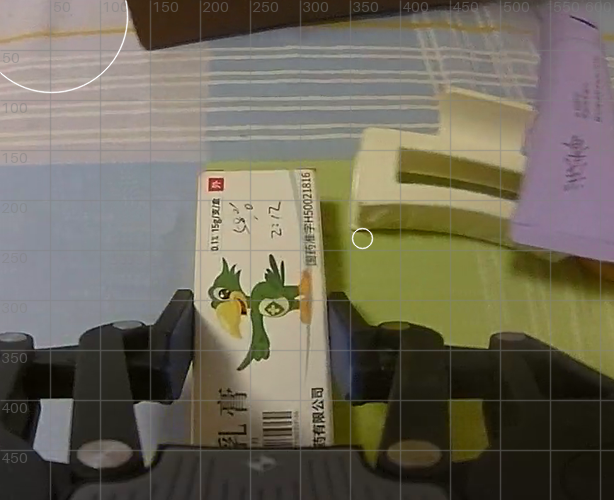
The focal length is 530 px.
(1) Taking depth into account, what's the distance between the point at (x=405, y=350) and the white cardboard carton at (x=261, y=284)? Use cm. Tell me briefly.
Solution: 5.6 centimeters or so.
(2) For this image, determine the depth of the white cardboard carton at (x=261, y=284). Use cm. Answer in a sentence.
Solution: It's about 14.4 centimeters away.
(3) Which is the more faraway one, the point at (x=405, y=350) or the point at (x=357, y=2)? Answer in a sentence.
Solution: The point at (x=357, y=2) is the farther one.
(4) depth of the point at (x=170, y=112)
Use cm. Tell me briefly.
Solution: 20.9 centimeters or so.
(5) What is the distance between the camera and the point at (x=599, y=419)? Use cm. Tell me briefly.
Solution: Depth: 6.8 centimeters.
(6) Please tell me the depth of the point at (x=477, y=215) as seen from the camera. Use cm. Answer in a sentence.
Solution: The point at (x=477, y=215) sits about 17.3 centimeters away.
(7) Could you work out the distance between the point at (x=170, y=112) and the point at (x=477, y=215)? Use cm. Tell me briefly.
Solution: Around 12.9 centimeters, point to point.
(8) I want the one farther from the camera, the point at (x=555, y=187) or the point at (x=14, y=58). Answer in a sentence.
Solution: The more distant is the point at (x=14, y=58).
